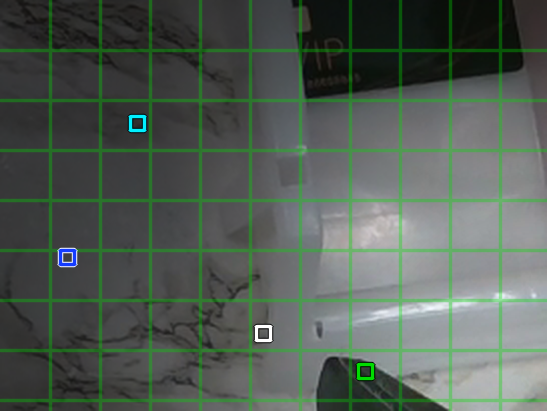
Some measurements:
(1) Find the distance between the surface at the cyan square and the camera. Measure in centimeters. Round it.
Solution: 28
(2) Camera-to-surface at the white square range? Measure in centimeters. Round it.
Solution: 28
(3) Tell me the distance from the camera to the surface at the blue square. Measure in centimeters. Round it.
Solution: 27
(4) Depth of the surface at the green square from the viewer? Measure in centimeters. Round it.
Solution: 14
